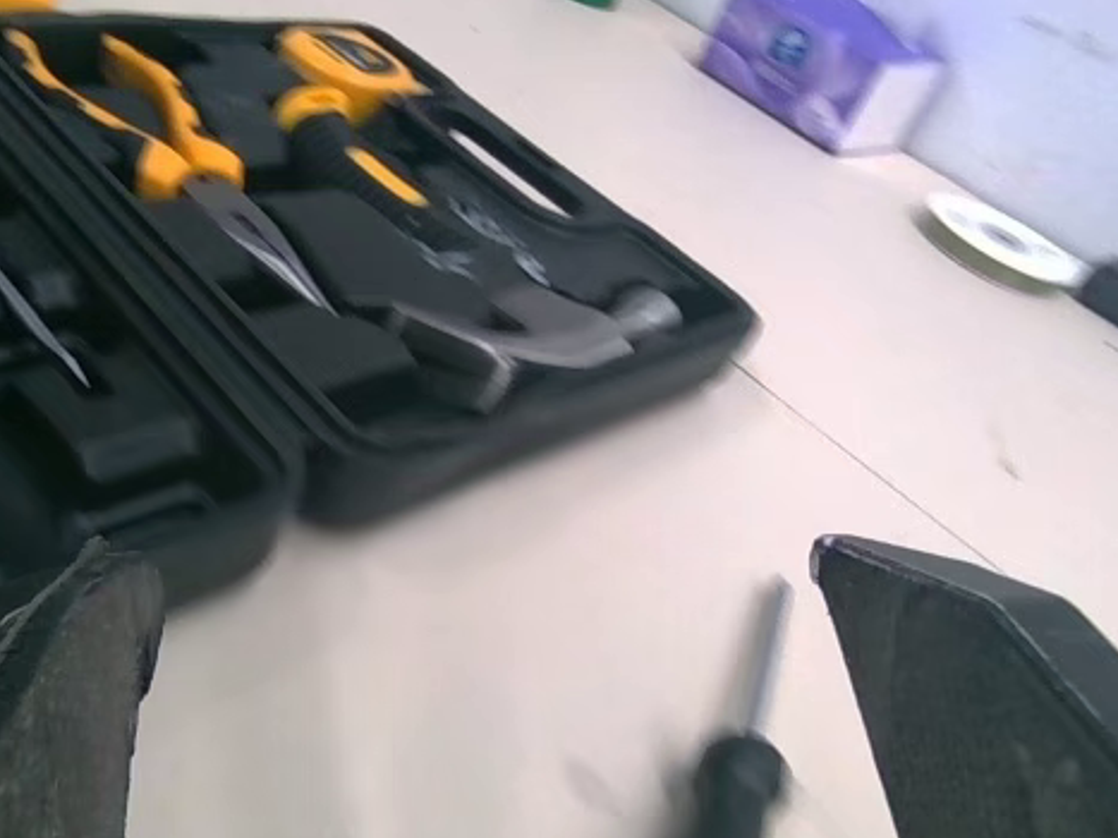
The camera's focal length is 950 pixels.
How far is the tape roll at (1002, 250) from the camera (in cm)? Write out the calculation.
Actual size ≈ 9.0 cm
Endpoints: (924, 211), (1076, 287)
Size in pixels = sqrt((1076 - 924)^2 + (287 - 211)^2) = 170 px
Distance = focal length * actual size / size in pixels = 950 * 9.0 / 170 = 50.3 cm
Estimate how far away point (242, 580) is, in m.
0.207
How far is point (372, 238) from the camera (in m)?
0.287
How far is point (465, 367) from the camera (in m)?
0.262
